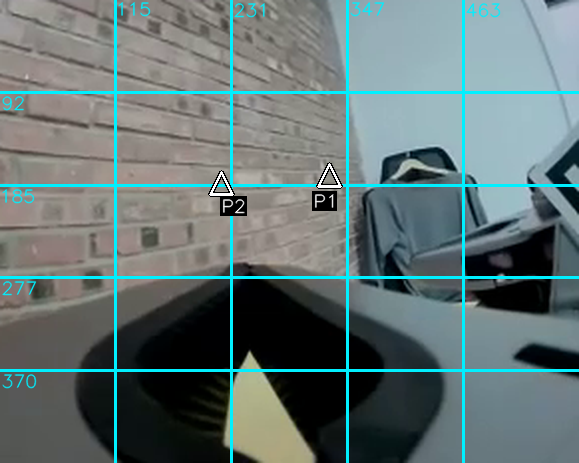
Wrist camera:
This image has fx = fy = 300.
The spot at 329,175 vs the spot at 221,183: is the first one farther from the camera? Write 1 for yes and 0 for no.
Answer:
1
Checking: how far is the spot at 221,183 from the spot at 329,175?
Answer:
Measured in 3D, the distance from the spot at 221,183 to the spot at 329,175 is 64 cm.
